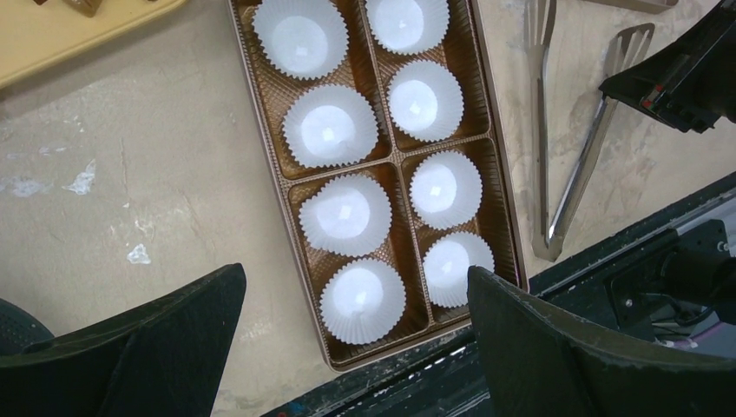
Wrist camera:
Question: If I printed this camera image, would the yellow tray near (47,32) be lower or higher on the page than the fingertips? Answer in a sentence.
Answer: In the camera image, the yellow tray near (47,32) appears higher than the fingertips.

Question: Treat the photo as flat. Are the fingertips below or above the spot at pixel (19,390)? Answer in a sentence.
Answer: The fingertips appear above the spot at pixel (19,390) in the photo.

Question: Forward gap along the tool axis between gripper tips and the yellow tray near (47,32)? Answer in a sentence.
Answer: The forward offset of the yellow tray from the gripper's fingertips along the approach axis is 0.186 m.

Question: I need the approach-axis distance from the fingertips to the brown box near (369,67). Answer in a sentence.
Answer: Counting only the direction the gripper points, the brown box is ahead of the jaw tips by 0.212 m.

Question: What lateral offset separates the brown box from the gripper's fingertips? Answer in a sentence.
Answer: The left-right offset of the brown box with respect to the end effector is 0.004 m right.

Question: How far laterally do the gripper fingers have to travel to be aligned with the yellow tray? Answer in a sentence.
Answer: The lateral move that lines the hand up with the yellow tray is 0.222 m left.

